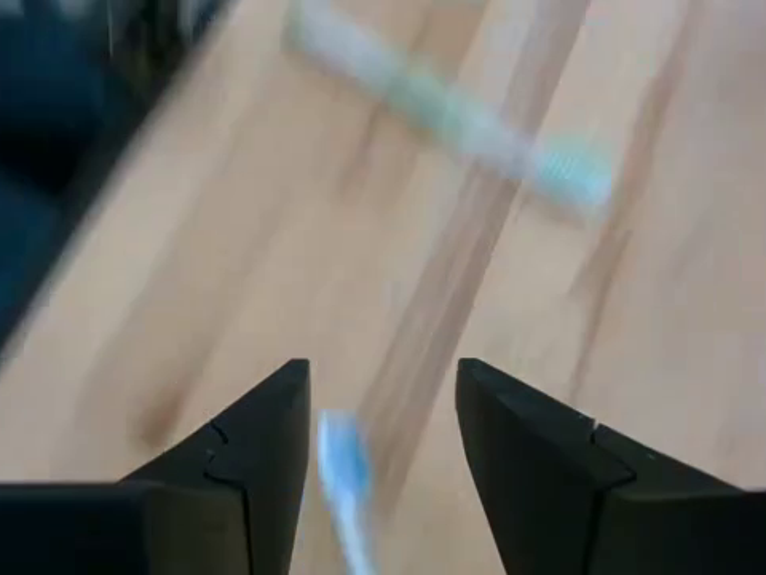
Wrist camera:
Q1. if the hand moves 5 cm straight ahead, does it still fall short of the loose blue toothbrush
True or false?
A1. true

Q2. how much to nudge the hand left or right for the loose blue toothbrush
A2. left 0.7 cm

